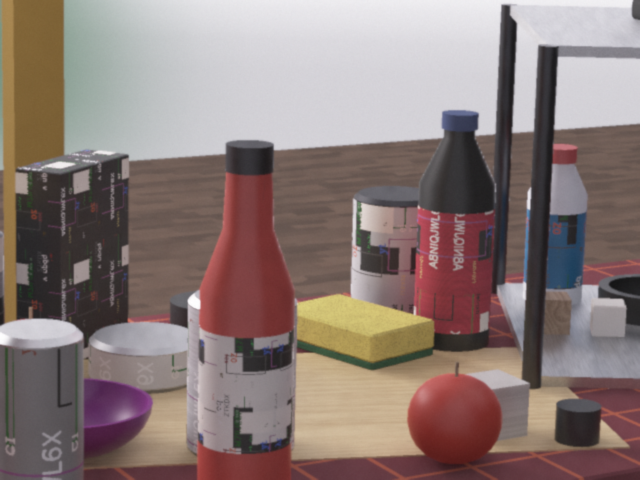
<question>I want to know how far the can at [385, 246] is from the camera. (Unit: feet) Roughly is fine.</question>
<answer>approx. 5 feet</answer>
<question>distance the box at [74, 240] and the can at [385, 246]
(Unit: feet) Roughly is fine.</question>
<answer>approx. 1 foot</answer>
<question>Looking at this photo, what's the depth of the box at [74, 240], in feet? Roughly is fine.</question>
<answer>approx. 5 feet</answer>
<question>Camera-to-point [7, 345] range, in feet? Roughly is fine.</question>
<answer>approx. 4 feet</answer>
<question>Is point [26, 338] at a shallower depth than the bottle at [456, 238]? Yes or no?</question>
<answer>yes</answer>
